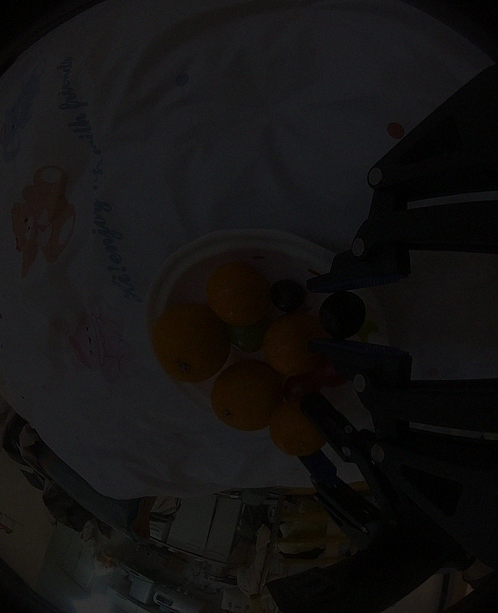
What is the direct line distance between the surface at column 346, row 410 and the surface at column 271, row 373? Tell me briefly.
Around 94 millimeters, point to point.

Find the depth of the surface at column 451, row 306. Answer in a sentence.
I'd say 138 millimeters.

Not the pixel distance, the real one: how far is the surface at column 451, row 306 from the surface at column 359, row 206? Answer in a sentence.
I'd say 111 millimeters.

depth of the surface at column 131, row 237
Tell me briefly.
Looks like 156 millimeters.

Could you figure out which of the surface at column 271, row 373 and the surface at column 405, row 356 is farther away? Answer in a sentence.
The surface at column 271, row 373 is further.

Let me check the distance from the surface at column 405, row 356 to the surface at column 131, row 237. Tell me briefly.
Best guess: 184 millimeters.

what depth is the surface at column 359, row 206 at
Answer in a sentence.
It's about 119 millimeters away.

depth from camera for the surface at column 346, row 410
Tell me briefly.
Roughly 211 millimeters from the viewpoint.

